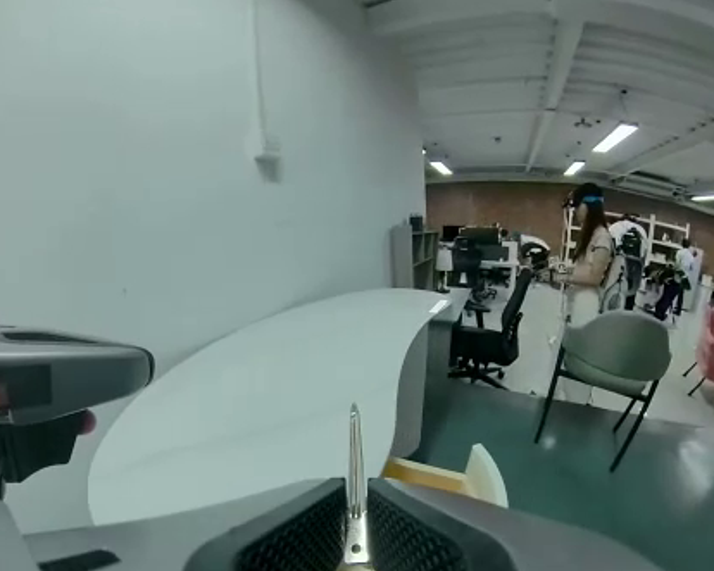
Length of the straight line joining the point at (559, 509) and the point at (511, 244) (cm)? Estimated: 380.3 centimeters.
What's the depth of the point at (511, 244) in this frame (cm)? 376.1 centimeters or so.
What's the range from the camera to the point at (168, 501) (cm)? 21.2 centimeters from the camera.
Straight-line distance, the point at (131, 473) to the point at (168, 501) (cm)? Straight line: 10.0 centimeters.
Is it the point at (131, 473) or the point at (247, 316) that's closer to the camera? It's the point at (131, 473).
